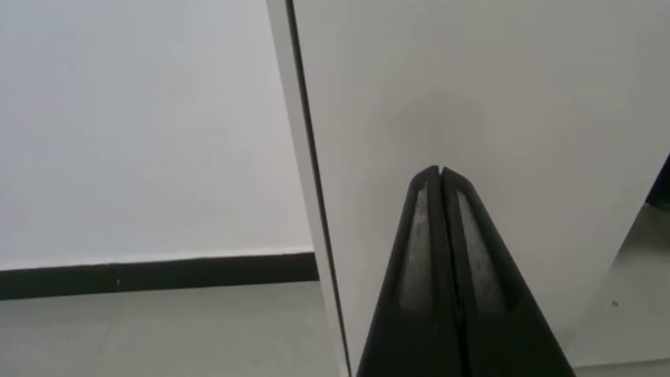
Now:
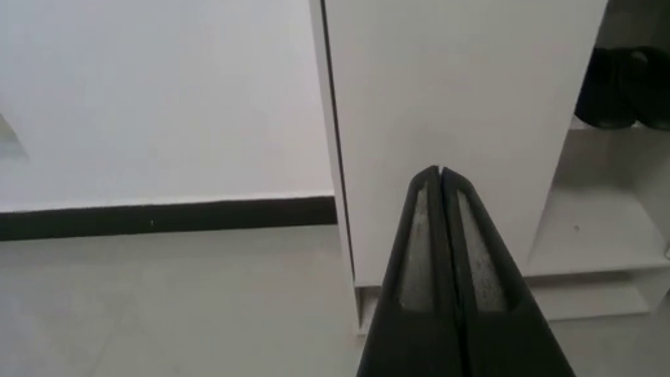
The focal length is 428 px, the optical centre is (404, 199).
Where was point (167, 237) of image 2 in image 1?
[137, 298]
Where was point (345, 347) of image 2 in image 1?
out of view
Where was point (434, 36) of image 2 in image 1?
[454, 128]
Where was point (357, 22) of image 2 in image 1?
[340, 113]
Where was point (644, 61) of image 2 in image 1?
out of view
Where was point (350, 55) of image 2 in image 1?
[332, 154]
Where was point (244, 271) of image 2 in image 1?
[223, 342]
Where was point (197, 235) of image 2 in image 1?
[172, 294]
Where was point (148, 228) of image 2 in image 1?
[115, 288]
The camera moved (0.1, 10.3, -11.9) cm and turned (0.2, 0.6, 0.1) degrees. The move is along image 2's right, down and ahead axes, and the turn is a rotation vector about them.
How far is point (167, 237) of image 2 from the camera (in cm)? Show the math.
Match in image 1: (137, 298)
Lens distortion: small
Without the rotation = (137, 298) rotated by (-0.2, -0.6, -0.1) degrees = (131, 301)
Shift in y = 301 − 237 = 64 px
Pixels from centre = 301 − 199 = 102 px
Depth = (focal length × move down − pixels from centre × move ahead) ÷ shift = (428 × 10.3 − 102 × (-11.9)) ÷ 64 = (4408.4 − (-1213.8)) ÷ 64 = 5622.2 ÷ 64 = 87.8 cm
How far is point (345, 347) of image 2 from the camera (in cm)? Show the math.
Match in image 1: out of view, so can't triangulate
Depth by eye ≈ 71.8 cm
